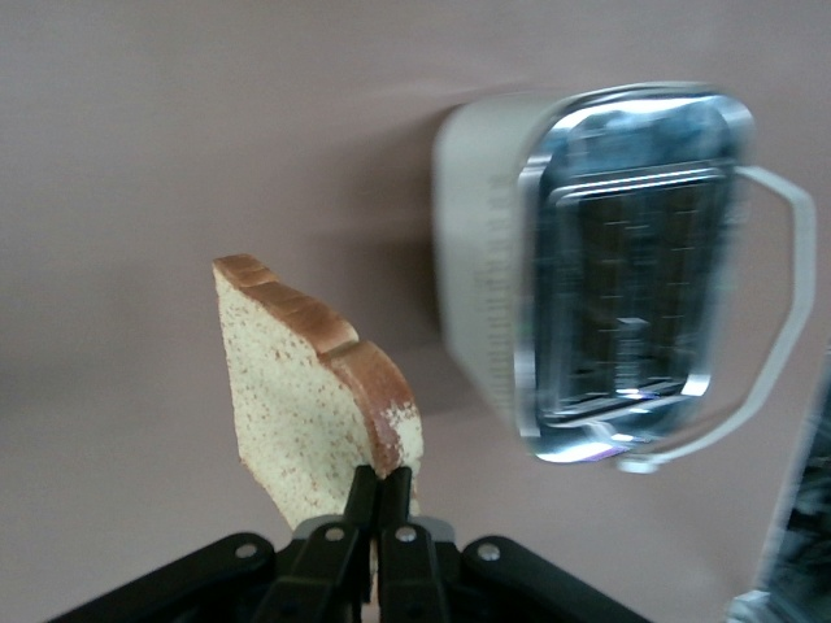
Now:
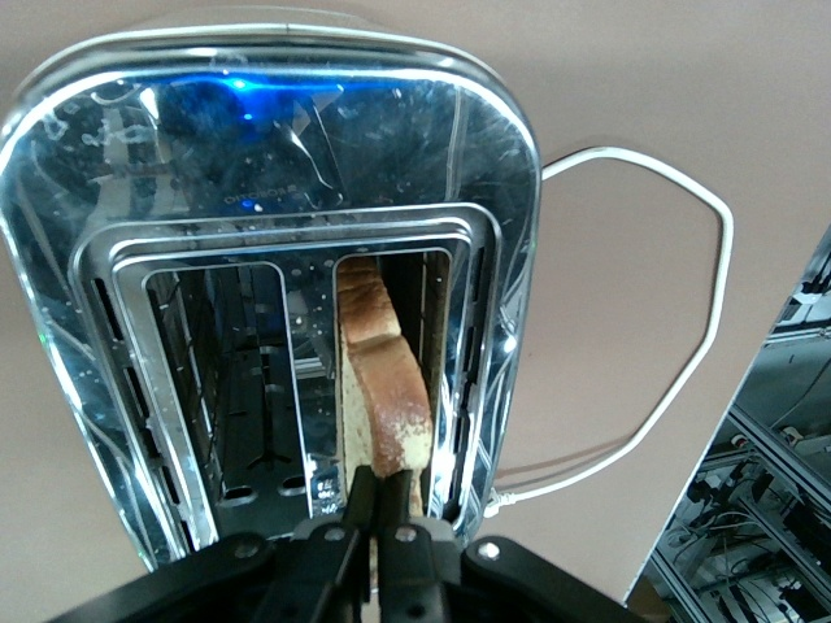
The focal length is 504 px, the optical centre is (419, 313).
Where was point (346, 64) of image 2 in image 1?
[670, 96]
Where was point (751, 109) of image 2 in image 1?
[807, 123]
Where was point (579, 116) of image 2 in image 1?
hidden
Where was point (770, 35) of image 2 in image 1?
[813, 72]
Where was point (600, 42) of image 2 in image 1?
hidden
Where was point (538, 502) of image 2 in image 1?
[676, 468]
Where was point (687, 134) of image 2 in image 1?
[764, 145]
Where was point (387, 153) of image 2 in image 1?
[684, 135]
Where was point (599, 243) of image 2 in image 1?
hidden
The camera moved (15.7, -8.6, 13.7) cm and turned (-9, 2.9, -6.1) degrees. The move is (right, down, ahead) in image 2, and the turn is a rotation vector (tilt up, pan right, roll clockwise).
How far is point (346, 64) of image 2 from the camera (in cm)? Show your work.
In image 1: (670, 96)
Lens distortion: small
Without the rotation = (670, 96) rotated by (9, -2.9, 6.1) degrees = (684, 31)
Shift in x = 684 - 346 = 338 px
Pixels from centre = 684 - 419 = 265 px
Depth = (focal length * move right - pixels from centre * move ahead) / shift = (504 * 15.7 - 265 * 13.7) / 338 = (7912.8 - 3630.5) / 338 = 4282.3 / 338 = 12.7 cm
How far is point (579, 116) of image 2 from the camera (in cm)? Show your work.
In image 1: hidden, so can't triangulate
Estimated depth ~ 33.9 cm
